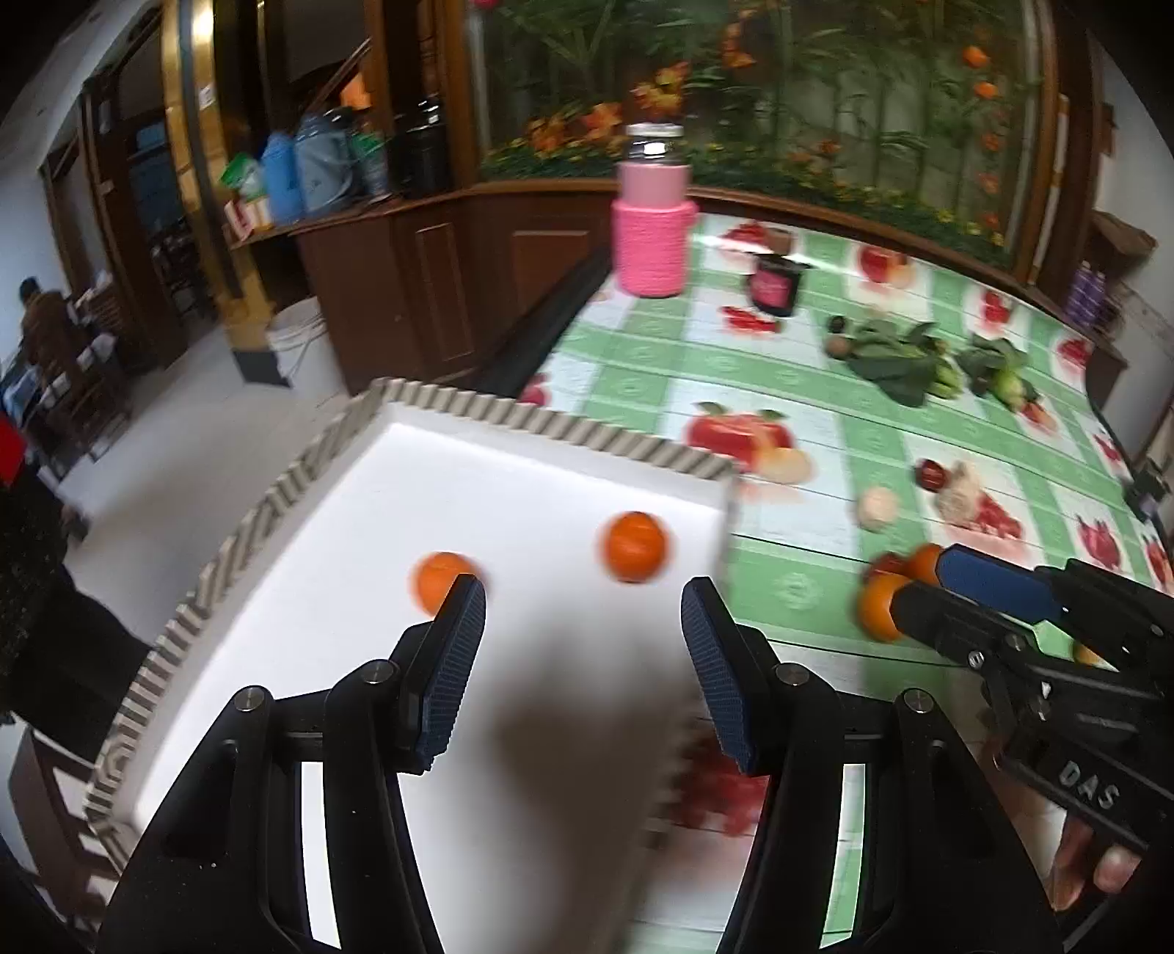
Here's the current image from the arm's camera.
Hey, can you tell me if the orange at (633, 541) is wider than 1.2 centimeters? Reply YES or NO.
YES
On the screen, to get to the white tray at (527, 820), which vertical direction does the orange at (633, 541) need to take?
down
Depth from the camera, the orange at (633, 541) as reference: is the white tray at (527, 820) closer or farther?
closer
